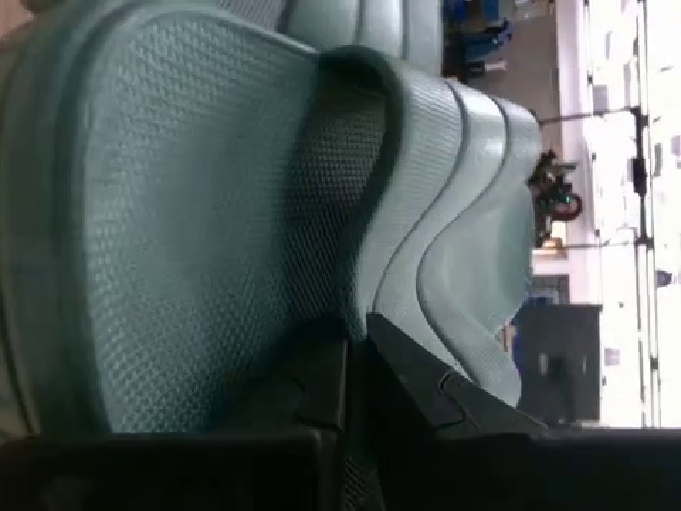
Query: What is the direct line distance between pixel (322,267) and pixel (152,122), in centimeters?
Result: ~4.8 centimeters
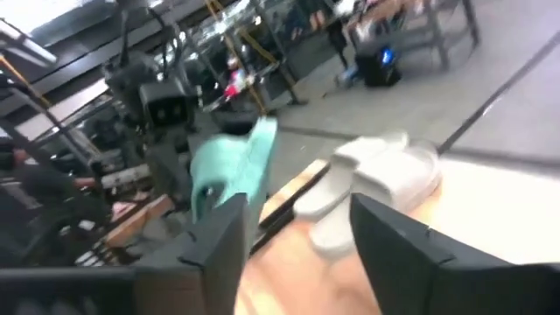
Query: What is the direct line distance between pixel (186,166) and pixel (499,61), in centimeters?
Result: ~331.4 centimeters
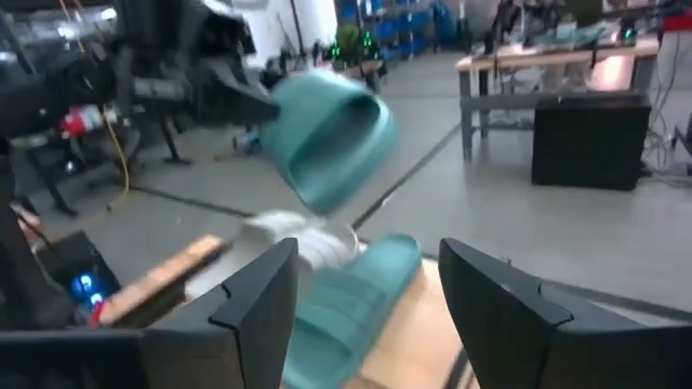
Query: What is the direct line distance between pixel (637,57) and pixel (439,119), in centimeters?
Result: ~215.5 centimeters
